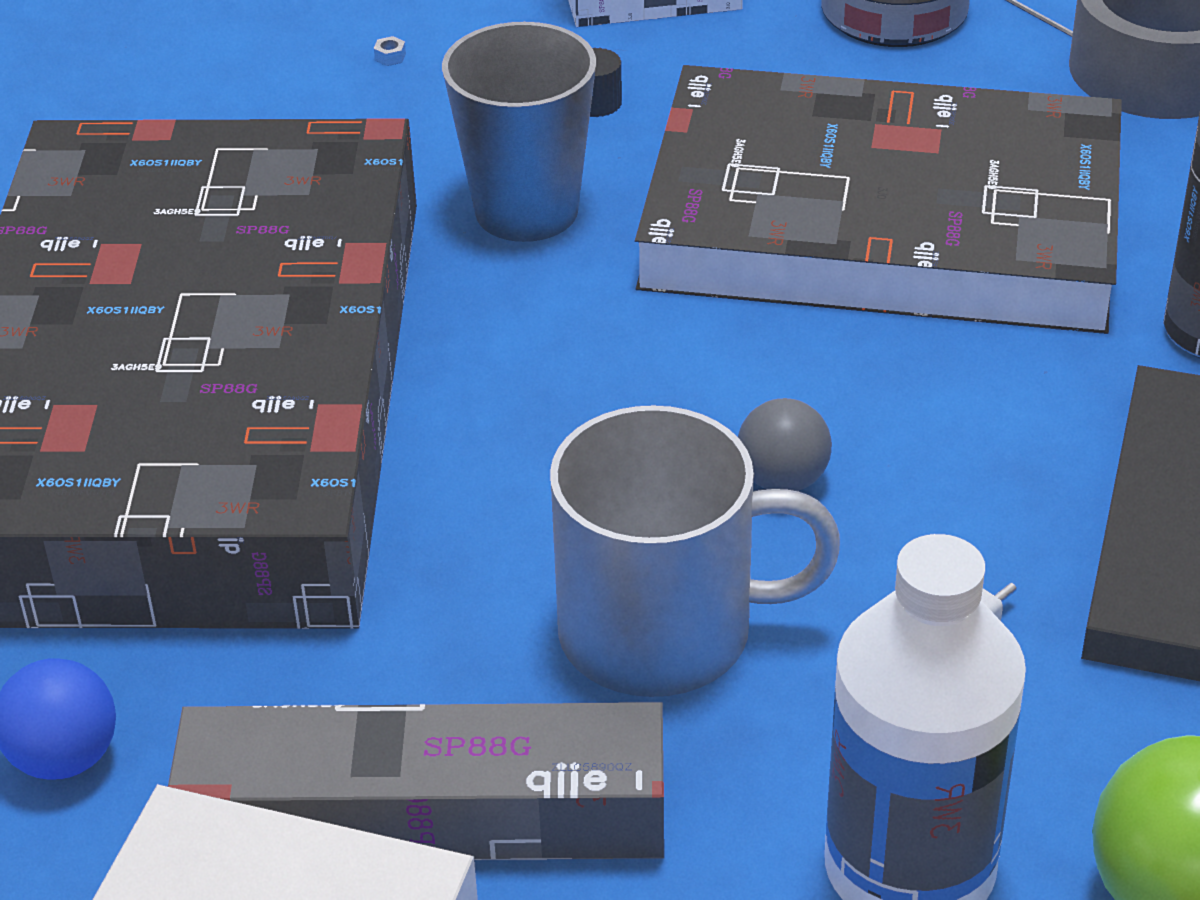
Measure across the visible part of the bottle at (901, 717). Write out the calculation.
Physical size ~ 6.6 cm
Endpoints: (833, 712), (1017, 726)
Size in the image = sqrt((1017 - 833)**2 + (726 - 712)**2) = 185 px
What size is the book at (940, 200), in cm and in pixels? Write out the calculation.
Physical size ~ 23.3 cm
Endpoints: (653, 173), (1117, 217)
Size in the image = sqrt((1117 - 653)**2 + (217 - 173)**2) = 466 px
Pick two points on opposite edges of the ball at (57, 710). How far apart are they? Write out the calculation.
Physical size ~ 4.7 cm
Endpoints: (57, 778), (58, 658)
Size in the image = sqrt((58 - 57)**2 + (778 - 658)**2) = 120 px
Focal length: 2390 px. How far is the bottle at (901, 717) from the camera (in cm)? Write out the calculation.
Depth = focal length * physical size / size in the image = 2390 * 6.6 / 185 = 85.3 cm
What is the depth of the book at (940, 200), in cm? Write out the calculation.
Depth = focal length * physical size / size in the image = 2390 * 23.3 / 466 = 119.5 cm
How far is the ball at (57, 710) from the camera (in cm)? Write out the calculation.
Depth = focal length * physical size / size in the image = 2390 * 4.7 / 120 = 93.6 cm
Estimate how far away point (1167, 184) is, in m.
1.258
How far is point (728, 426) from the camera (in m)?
1.123
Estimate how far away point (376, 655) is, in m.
1.019
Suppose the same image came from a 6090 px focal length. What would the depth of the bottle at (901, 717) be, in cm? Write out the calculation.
Depth = focal length * physical size / size in the image = 6090 * 6.6 / 185 = 217.3 cm
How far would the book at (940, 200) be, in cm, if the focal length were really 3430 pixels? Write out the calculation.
Depth = focal length * physical size / size in the image = 3430 * 23.3 / 466 = 171.5 cm
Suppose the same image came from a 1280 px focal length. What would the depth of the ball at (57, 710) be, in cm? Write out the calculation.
Depth = focal length * physical size / size in the image = 1280 * 4.7 / 120 = 50.1 cm
